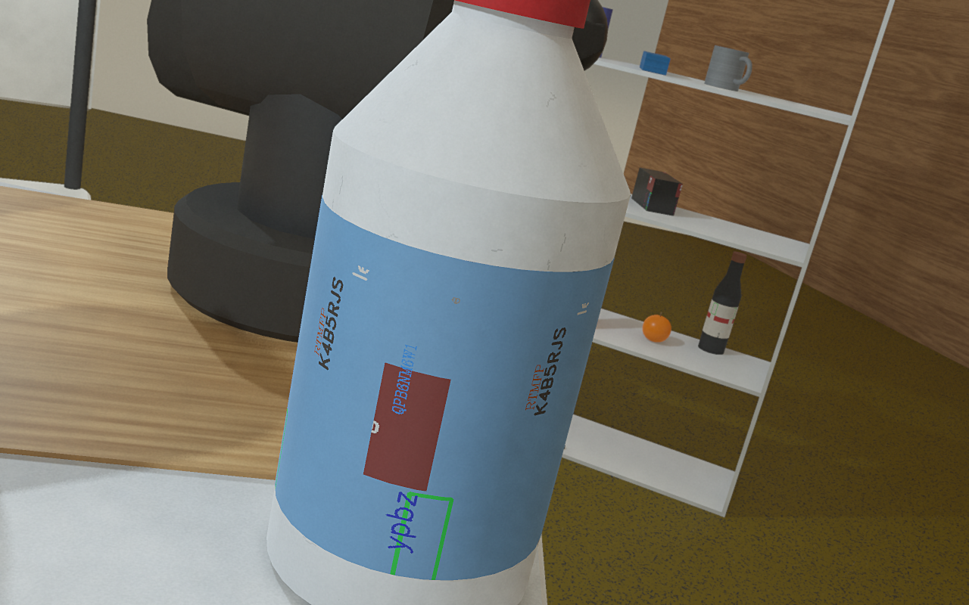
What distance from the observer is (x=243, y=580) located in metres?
0.222

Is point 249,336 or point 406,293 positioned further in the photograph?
point 249,336

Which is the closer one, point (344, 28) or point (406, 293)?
point (406, 293)

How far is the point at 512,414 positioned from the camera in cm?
20.1

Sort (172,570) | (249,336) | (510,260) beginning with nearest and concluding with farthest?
(510,260) < (172,570) < (249,336)

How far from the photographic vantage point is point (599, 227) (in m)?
0.196

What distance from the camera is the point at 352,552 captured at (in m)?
0.208

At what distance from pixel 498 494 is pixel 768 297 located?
157.16 inches

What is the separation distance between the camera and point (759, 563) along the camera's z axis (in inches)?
75.77

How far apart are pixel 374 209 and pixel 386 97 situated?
0.079 ft

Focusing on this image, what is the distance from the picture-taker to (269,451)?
10.91 inches

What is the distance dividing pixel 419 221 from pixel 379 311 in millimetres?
21

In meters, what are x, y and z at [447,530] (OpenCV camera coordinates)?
(-0.008, 0.049, 0.206)

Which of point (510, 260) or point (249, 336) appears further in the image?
point (249, 336)

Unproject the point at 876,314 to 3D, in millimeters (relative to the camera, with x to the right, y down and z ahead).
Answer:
(1640, 49, 4040)

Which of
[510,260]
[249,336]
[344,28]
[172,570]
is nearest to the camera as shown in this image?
[510,260]

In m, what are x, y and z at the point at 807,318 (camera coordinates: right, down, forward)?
(1.280, 0.065, 3.825)

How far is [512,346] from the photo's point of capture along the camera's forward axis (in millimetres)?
194

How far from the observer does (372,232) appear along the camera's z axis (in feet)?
0.627

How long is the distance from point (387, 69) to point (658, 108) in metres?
5.387

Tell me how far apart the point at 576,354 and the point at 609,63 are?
1.841 meters

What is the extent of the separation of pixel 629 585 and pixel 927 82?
2.966 metres

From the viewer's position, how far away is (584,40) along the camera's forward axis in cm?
65.4
